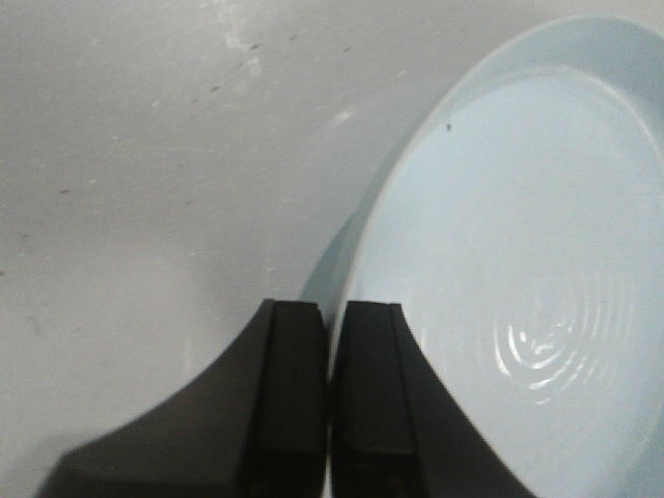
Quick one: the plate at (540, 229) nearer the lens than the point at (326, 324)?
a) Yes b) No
b)
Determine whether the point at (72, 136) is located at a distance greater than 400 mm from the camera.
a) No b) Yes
a)
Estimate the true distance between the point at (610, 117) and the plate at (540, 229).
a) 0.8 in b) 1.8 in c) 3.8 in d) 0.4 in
b)
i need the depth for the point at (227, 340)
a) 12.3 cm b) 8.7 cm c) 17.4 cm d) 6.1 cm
c)
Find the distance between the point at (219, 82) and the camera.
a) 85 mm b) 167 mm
b)
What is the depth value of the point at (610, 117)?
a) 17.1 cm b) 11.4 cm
a)
